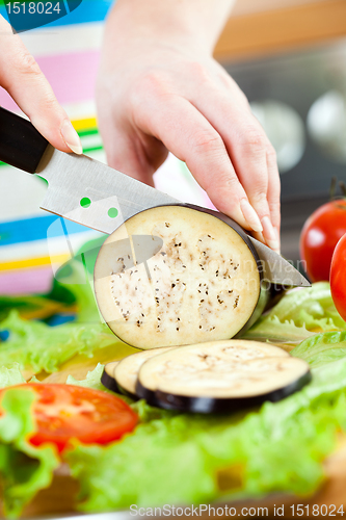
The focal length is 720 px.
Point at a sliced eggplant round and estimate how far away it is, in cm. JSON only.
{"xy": [221, 375], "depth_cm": 34.9}
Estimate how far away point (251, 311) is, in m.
0.434
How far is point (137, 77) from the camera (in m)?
0.523
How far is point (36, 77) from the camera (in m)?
0.418
